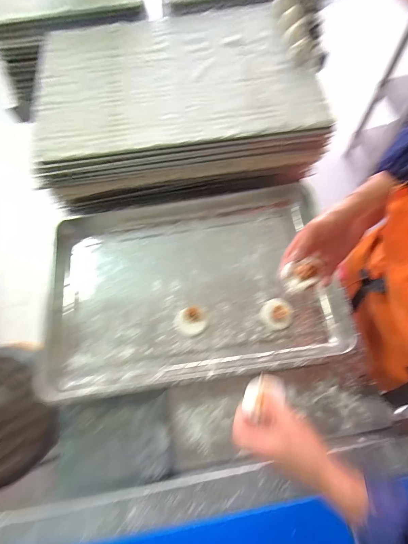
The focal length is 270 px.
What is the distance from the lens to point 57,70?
618 millimetres

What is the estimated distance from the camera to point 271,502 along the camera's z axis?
0.38m

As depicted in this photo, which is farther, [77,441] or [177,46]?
[177,46]

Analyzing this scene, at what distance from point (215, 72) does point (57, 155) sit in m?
0.38

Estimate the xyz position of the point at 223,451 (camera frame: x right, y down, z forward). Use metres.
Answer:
(0.034, 0.322, 0.459)

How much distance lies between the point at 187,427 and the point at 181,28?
2.872 feet

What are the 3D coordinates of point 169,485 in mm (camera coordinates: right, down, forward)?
(-55, 339, 405)

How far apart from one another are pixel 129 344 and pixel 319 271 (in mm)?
386

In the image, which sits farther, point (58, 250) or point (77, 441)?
point (58, 250)

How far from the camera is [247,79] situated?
611mm

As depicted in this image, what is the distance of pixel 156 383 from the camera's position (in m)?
0.46

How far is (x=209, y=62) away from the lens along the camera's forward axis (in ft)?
2.09

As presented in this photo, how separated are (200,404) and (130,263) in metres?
0.34

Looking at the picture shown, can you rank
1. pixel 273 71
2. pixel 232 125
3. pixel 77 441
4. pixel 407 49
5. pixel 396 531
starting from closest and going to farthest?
pixel 396 531 → pixel 77 441 → pixel 232 125 → pixel 273 71 → pixel 407 49

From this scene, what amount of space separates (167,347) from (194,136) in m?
0.42

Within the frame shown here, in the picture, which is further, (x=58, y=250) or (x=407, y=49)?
(x=407, y=49)

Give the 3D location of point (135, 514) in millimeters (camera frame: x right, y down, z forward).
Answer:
(-106, 374, 394)

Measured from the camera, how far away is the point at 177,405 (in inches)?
19.17

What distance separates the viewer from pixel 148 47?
65.3cm

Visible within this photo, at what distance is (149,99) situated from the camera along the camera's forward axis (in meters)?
0.59

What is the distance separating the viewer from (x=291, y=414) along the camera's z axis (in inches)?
13.33

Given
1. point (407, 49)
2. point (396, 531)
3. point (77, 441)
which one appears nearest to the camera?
point (396, 531)

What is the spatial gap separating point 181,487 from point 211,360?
0.21 m
